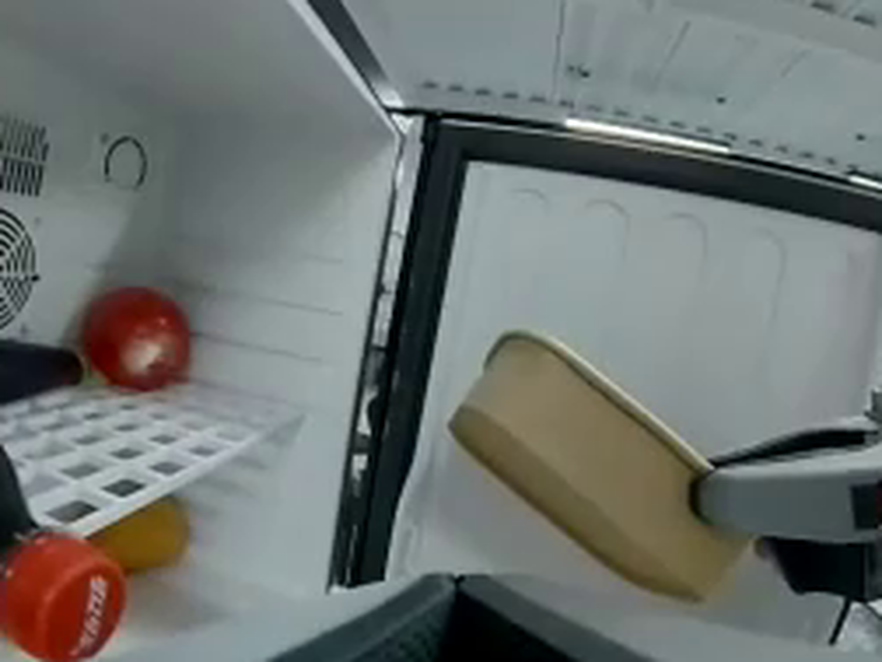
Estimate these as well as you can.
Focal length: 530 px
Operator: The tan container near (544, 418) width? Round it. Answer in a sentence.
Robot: I'd put it at 6 cm.
